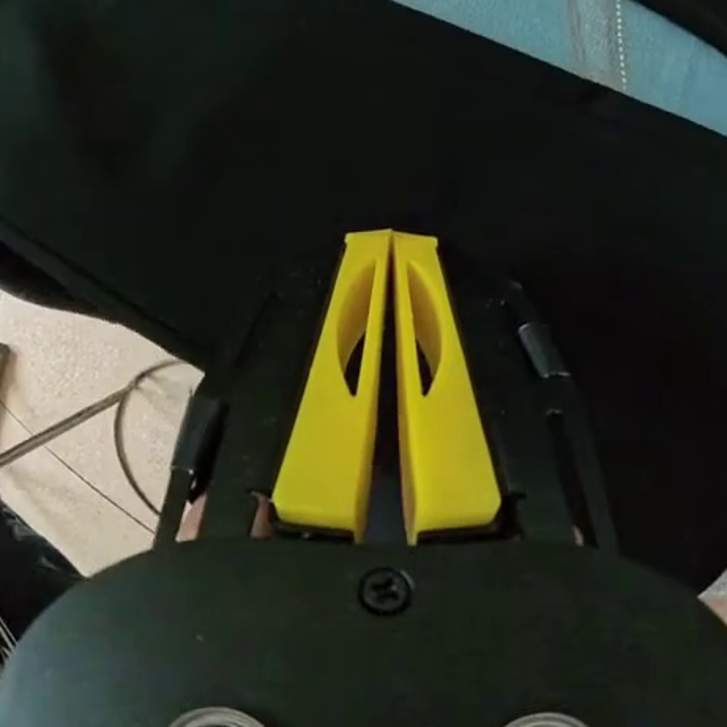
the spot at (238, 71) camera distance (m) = 0.189
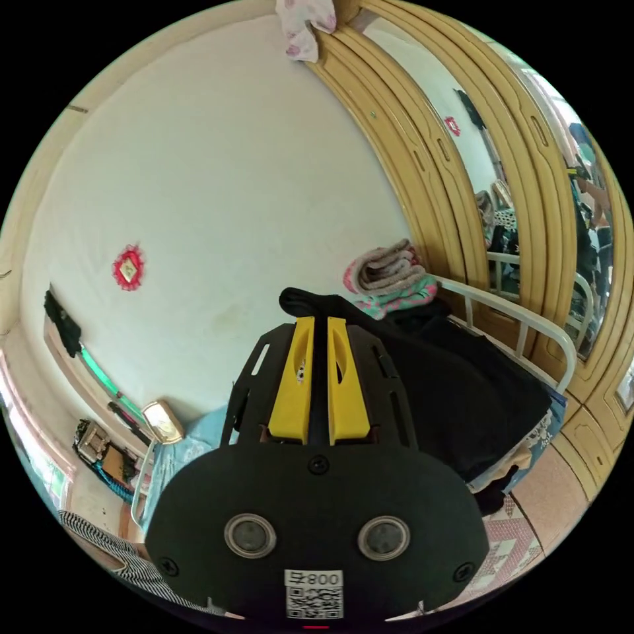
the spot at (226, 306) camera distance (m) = 0.846
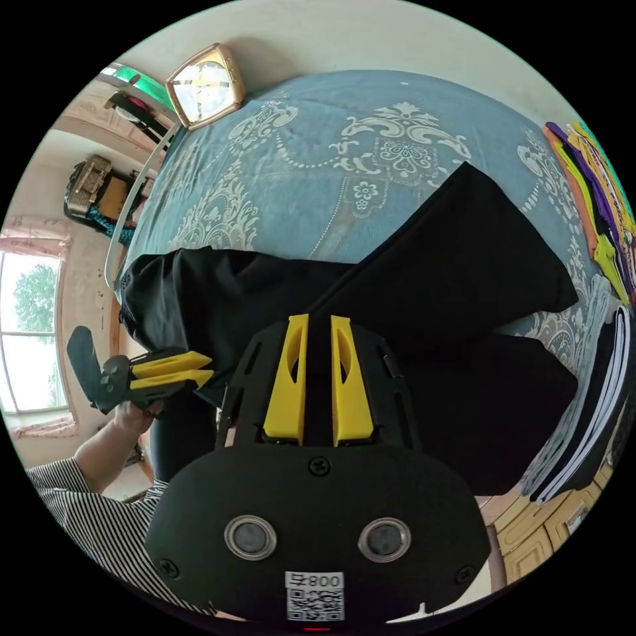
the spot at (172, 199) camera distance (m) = 0.381
